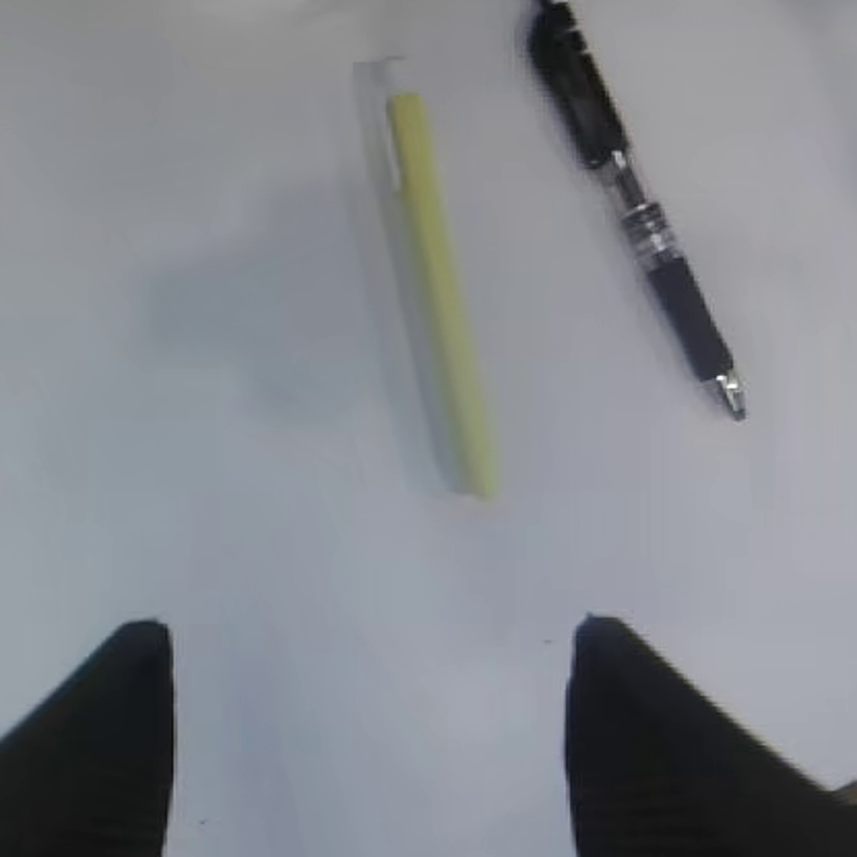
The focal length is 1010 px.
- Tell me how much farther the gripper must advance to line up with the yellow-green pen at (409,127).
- Approximately 20.1 centimetres.
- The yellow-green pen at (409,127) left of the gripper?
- No.
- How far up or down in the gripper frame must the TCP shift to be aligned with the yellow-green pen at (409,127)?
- Up by 4.8 centimetres.
